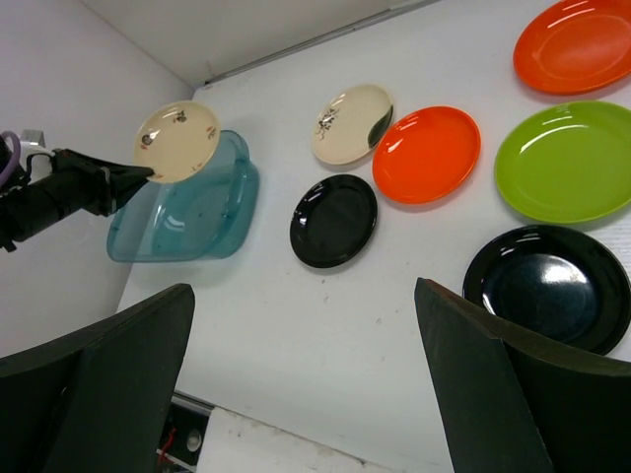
(1) the orange plate seen at [426, 155] broader than 10 inches
(yes/no)
Solution: no
(2) Estimate depth: the lime green plate seen at [564, 162]. (in inches) A rough figure will do.
Solution: 17
(3) Which one is closer to the lens, the cream plate seen at [175, 142] or the orange plate seen at [426, 155], in this image?
Solution: orange plate
